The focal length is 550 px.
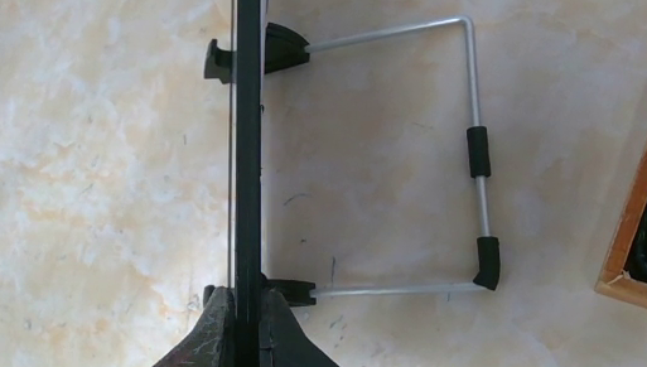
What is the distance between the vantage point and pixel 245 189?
12.8 centimetres

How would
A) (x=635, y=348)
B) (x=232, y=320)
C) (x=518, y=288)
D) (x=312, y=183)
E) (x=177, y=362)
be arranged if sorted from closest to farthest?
(x=177, y=362), (x=232, y=320), (x=635, y=348), (x=518, y=288), (x=312, y=183)

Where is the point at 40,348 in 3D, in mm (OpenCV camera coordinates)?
(-227, 132, 407)

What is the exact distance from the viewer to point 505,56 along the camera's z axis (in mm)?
308

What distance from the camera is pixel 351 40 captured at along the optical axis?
0.349 m

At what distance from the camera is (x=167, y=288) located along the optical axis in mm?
368

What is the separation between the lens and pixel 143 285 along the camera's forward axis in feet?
1.236

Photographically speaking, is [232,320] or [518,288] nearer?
[232,320]

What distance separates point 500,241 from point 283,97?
16.3 cm

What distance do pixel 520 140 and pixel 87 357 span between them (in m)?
0.329

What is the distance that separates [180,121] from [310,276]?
0.513 ft

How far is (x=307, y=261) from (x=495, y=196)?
11.2cm

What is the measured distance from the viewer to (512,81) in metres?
0.304

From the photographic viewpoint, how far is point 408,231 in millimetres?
308

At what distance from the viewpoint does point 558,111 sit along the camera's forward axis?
0.953ft

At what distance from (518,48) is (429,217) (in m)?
0.101

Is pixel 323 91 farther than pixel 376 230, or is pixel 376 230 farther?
pixel 323 91

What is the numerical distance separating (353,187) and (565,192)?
0.111 metres

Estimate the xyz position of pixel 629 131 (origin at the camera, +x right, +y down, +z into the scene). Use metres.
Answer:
(0.145, -0.024, 0.275)

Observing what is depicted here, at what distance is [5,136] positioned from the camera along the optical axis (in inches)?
19.00

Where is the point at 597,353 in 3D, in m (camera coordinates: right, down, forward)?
(0.126, 0.079, 0.259)

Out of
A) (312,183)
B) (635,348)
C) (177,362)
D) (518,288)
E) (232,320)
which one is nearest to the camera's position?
(177,362)
